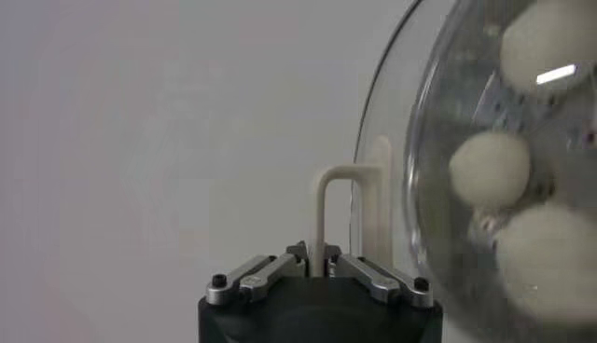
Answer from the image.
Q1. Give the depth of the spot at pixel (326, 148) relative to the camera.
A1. 531 mm

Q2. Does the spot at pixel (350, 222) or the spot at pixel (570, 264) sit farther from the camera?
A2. the spot at pixel (350, 222)

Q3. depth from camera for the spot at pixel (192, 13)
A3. 529 mm

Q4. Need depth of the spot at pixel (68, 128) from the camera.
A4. 515 mm

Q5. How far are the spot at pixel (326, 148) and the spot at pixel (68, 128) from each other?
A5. 441 mm

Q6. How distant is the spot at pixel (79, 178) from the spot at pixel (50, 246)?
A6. 119 mm

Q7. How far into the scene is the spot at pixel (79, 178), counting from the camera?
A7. 509 mm

